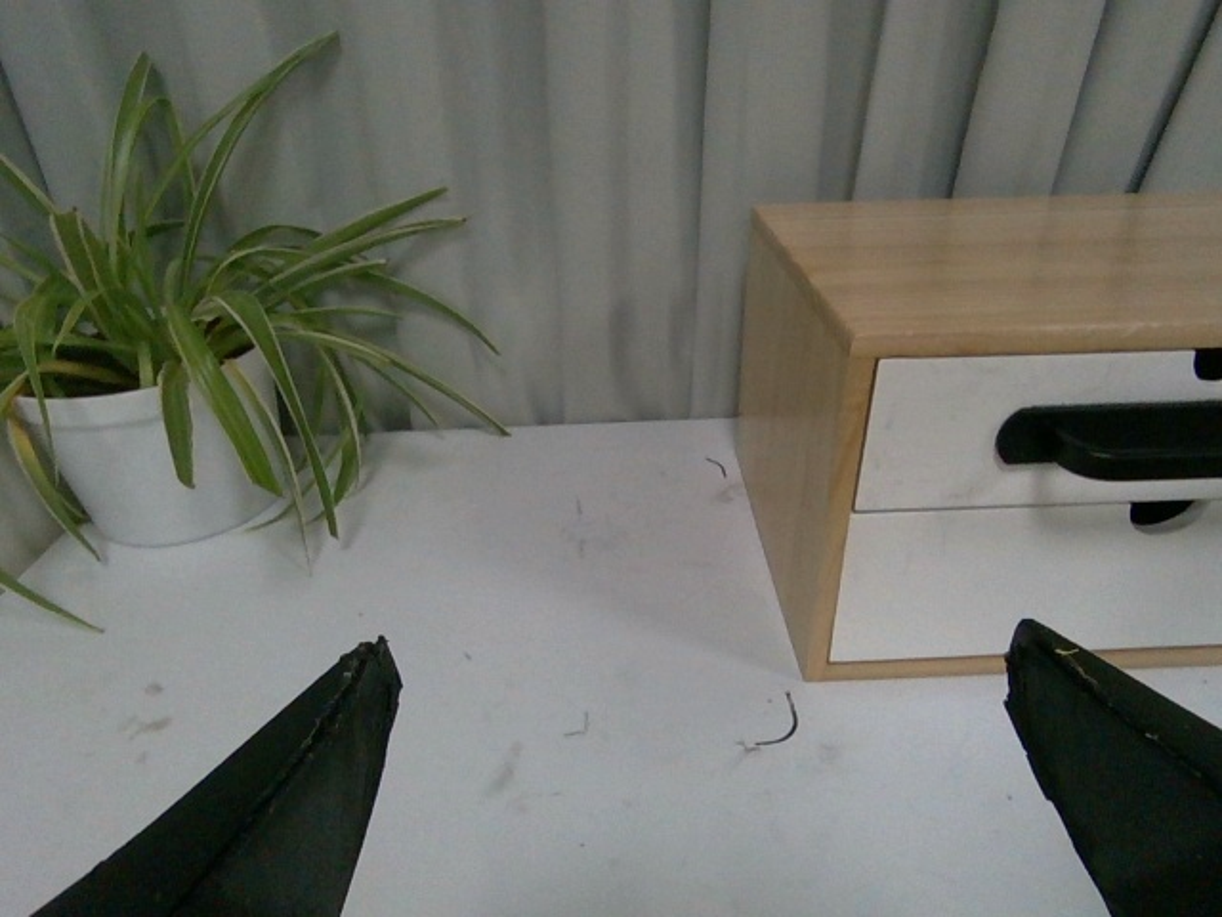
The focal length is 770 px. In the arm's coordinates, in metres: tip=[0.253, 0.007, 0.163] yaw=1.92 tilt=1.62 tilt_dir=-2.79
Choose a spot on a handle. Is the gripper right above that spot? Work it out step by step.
Handle: at (1169, 440)
Where the gripper would land: below the image
Offset right in the image ≈ 0.232 m
Offset up in the image ≈ 0.210 m
Image right, in the arm's axes = (cos(yaw), sin(yaw)) = (cos(1.92), sin(1.92)) = (-0.342, 0.940)
Image up, in the arm's axes = (-sin(yaw), cos(yaw)) = (-0.940, -0.342)
Move = offset right × image right + offset up × image up = 0.232 × (-0.342, 0.940) + 0.210 × (-0.940, -0.342) = (-0.277, 0.146) m
Target = tip + move = (0.253, 0.007) + (-0.277, 0.146) = (-0.024, 0.153) m
Length of the move = √((-0.277)² + 0.146²) = 0.313 m
Lined up (within 0.02 m)? 0.313 ≥ 0.02, so no
